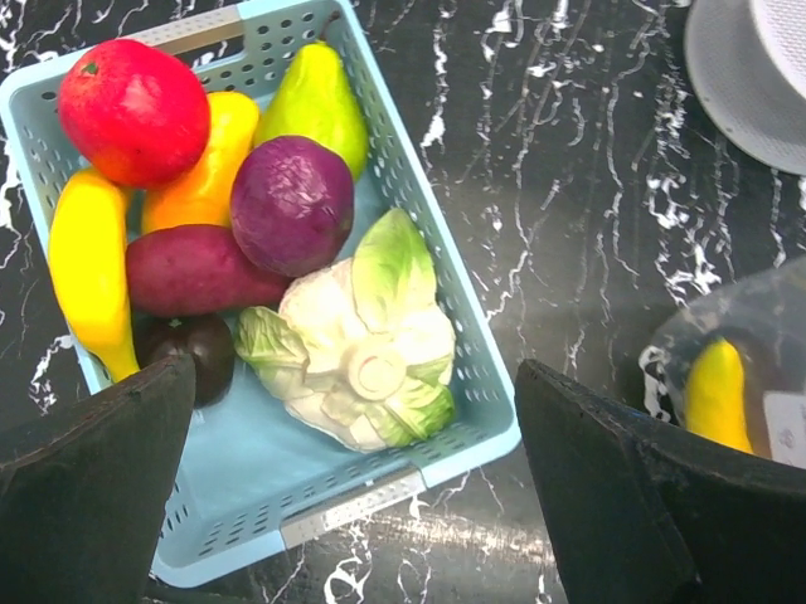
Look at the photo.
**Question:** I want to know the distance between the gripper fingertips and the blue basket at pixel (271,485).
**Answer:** 23.7 cm

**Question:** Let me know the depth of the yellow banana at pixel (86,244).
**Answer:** 27.3 cm

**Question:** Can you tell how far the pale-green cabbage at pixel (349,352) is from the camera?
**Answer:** 29.2 cm

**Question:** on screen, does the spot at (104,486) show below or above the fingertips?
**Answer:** below

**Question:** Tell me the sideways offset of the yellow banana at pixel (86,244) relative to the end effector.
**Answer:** left 13.6 cm

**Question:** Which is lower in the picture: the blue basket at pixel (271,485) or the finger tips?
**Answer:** the blue basket at pixel (271,485)

